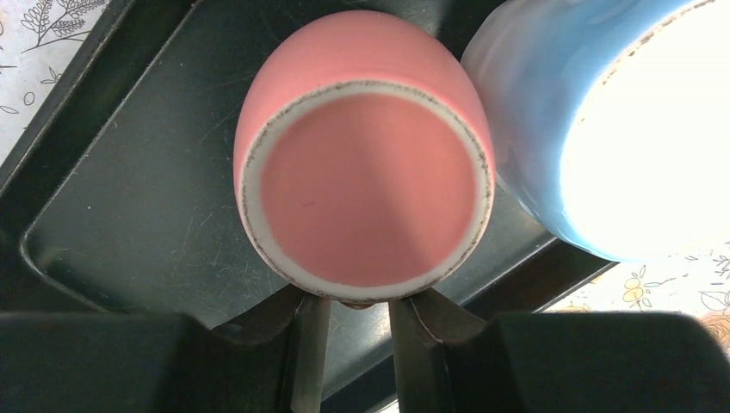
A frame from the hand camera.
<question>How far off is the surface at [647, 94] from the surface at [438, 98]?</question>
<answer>~5.2 cm</answer>
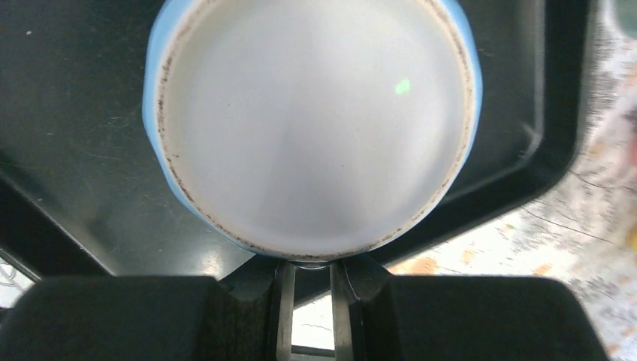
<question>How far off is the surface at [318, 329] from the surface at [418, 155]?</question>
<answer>~25.5 cm</answer>
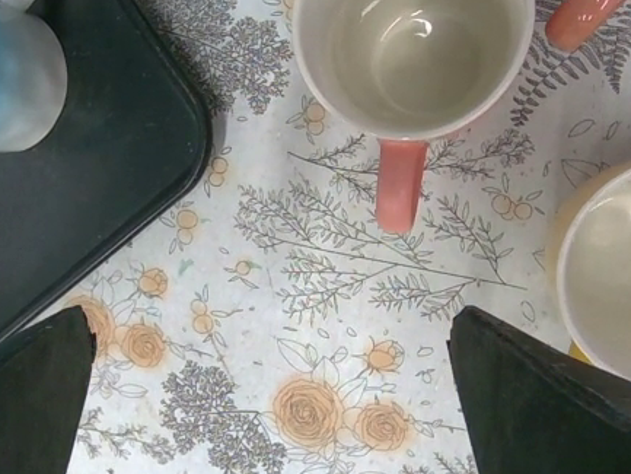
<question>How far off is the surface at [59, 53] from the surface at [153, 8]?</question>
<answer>~6.4 cm</answer>
